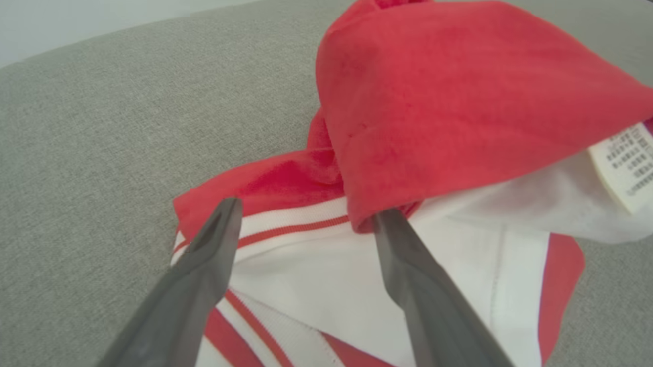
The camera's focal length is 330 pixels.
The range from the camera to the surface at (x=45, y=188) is 14.4 centimeters.
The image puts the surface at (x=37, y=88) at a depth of 18.6 centimeters.
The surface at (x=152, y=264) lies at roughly 12.1 centimeters from the camera.
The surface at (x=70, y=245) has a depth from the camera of 12.7 centimeters.
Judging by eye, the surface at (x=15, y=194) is 14.3 centimeters from the camera.
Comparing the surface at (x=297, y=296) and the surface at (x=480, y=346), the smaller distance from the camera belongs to the surface at (x=480, y=346).
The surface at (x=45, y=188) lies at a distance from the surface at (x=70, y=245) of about 3.9 centimeters.
